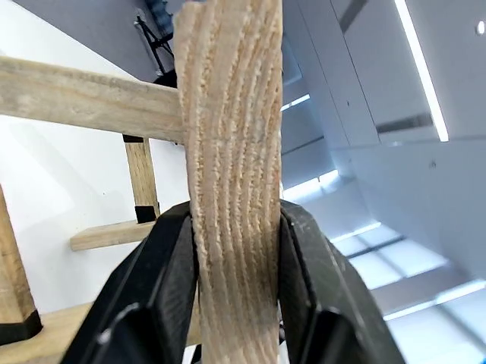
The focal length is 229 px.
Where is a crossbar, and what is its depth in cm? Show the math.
Location: (76, 95)
Opposite edges: (86, 126), (95, 72)
Apparent span = sqrt((95 - 86)^2 + (126 - 72)^2) = 55 px
Physical span: about 2.0 cm
Distance = focal length * physical span / apparent span = 229 * 2.0 / 55 = 8.3 cm
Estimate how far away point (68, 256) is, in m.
0.281
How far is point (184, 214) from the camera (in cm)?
7.4
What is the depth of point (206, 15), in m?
0.065
